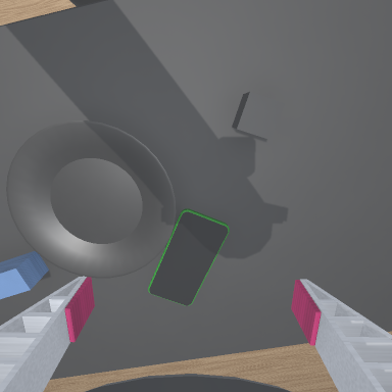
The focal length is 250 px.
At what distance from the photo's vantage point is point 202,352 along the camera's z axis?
0.420 meters

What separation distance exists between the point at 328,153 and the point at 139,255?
11.09 inches

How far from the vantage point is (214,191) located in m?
0.328

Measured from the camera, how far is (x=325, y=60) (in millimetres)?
279

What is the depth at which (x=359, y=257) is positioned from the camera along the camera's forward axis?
361 mm

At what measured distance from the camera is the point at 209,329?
0.403 meters

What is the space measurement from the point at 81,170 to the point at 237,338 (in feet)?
1.169

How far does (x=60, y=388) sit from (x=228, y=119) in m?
2.024

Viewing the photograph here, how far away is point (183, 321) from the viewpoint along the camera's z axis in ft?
1.305

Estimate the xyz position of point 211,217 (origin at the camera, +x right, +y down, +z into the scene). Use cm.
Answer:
(2.2, 2.9, 34.0)

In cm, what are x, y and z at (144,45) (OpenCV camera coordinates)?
(-5.7, -16.7, 27.3)

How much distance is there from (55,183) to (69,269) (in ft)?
0.402

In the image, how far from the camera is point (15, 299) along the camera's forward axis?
15.10 inches

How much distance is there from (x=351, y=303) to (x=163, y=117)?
39.6 cm

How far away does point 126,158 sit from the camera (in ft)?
0.994

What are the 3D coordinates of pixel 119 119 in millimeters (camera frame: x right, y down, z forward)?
(-92, -93, 298)

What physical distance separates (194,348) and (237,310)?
0.105 meters

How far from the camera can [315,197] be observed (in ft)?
1.086
